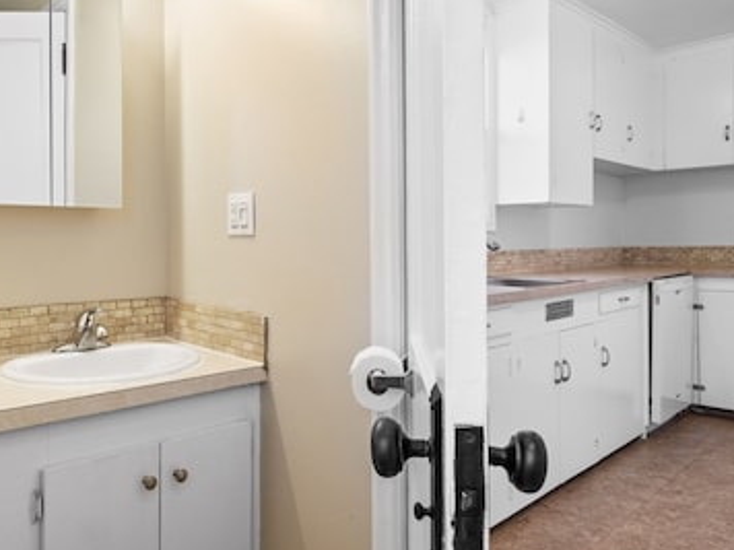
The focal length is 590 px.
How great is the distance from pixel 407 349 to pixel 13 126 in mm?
1272

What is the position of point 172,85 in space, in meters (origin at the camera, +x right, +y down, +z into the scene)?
(-0.66, -0.64, 1.89)

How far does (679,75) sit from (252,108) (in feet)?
13.1

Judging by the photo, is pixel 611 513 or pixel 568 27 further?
pixel 568 27

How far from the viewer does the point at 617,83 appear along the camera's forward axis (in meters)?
4.01

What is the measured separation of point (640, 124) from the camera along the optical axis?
4338 mm

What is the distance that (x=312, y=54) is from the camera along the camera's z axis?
142 cm

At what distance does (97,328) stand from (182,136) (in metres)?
0.67

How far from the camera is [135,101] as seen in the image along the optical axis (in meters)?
1.85

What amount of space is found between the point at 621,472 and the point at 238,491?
7.46 ft

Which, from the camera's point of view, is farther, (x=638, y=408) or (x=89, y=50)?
(x=638, y=408)

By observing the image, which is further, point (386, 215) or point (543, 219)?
point (543, 219)

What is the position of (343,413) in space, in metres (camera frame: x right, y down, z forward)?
(-0.06, 0.32, 1.40)

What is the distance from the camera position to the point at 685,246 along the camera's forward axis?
4.87 meters

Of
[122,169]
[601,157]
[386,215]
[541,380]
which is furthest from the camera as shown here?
[601,157]

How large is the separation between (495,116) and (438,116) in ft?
9.64

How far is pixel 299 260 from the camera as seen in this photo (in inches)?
58.1

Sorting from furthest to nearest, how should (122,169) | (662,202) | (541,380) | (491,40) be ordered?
(662,202) > (491,40) > (541,380) > (122,169)

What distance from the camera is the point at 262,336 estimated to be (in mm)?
1591

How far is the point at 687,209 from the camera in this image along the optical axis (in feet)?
16.0

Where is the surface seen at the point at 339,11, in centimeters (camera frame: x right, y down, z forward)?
(-7, -61, 135)

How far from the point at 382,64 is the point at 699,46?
13.3ft

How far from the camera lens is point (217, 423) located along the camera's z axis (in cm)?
151
